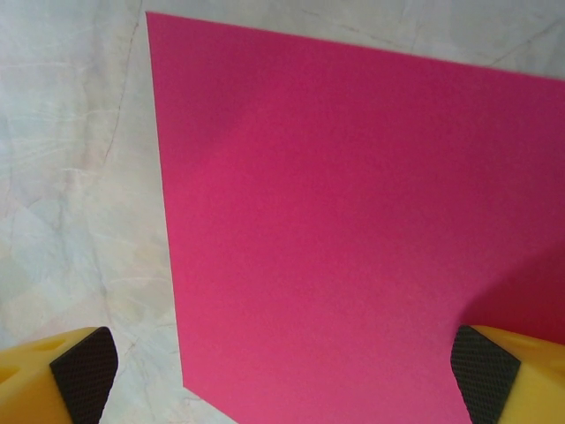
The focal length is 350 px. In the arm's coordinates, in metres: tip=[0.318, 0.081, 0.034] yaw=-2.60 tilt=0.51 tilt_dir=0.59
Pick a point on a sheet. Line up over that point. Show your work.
Sheet: at (353, 229)
Going straight down, the gripper lands at: (319, 292)
Offset right in the image ≈ 0.009 m
Offset up in the image ≈ 0.026 m
Image right, in the arm's axes = (cos(yaw), sin(yaw)) = (cos(-2.60), sin(-2.60)) = (-0.857, -0.516)
Image up, in the arm's axes = (-sin(yaw), cos(yaw)) = (0.516, -0.857)
Move = offset right * image right + offset up * image up = 0.009 * (-0.857, -0.516) + 0.026 * (0.516, -0.857) = (0.006, -0.027) m
New position = tip + move = (0.318, 0.081) + (0.006, -0.027) = (0.324, 0.054) m
Distance to move = sqrt(0.006^2 + (-0.027)^2) = 0.028 m
Lined up to begin with (within 0.02 m)? 0.028 >= 0.02, so no
